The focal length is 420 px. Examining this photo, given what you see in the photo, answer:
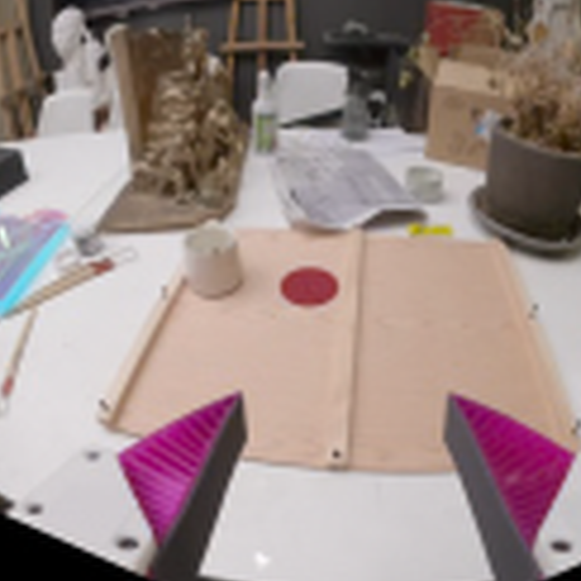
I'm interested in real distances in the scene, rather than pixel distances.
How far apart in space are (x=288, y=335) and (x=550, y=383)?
0.355 meters

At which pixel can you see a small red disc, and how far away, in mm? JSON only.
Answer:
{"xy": [311, 288], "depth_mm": 643}

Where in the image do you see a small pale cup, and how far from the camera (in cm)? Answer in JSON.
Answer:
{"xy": [216, 264], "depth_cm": 59.9}

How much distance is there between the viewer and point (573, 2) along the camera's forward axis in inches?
58.25

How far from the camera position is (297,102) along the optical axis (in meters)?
1.913

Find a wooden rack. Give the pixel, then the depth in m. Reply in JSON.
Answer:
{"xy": [169, 135], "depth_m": 0.838}

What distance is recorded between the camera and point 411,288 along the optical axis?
636 millimetres

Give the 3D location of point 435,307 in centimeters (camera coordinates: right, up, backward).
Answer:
(21.6, -2.8, -59.9)

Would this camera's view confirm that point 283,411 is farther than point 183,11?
No

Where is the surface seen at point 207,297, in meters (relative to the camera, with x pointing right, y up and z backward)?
(-0.129, -0.012, -0.631)

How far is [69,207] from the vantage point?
902 mm

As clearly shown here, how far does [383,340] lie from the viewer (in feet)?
1.822

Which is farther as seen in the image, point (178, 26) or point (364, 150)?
point (178, 26)

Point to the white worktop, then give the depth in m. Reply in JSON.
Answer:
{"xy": [64, 402], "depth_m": 0.483}

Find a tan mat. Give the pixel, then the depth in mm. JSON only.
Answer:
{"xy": [364, 359], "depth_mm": 530}

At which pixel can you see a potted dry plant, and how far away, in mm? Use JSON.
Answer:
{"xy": [545, 159], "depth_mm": 586}

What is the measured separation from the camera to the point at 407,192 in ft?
2.765

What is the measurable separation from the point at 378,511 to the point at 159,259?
549 millimetres

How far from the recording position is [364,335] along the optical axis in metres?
0.565

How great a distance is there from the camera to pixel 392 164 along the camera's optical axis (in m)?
1.022

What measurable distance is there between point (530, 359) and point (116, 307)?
0.623 meters

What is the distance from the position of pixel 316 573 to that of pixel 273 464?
13.4cm

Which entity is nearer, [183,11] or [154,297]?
[154,297]
